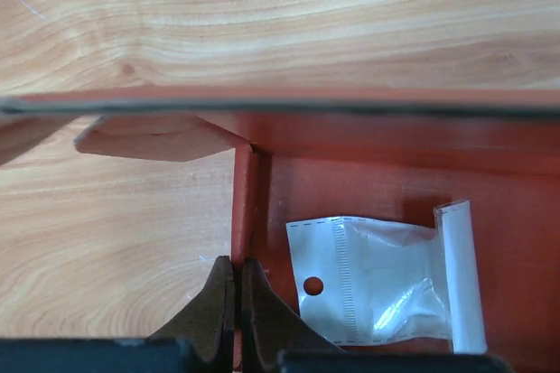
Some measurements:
1. Grasp planning: width of the small white plastic packet?
Approx. 6.1 centimeters
2. What depth would a depth sensor at the camera report for the box?
Approx. 13.9 centimeters
3. Quick check: how far is the box at (367, 153) from the small white plastic packet at (388, 271)?
Approx. 4.3 centimeters
